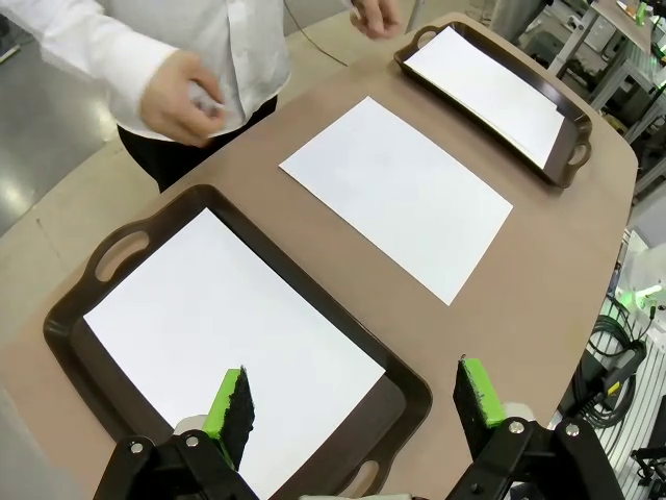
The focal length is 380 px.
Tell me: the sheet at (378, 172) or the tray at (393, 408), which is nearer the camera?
the tray
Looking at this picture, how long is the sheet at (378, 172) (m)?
0.292 m
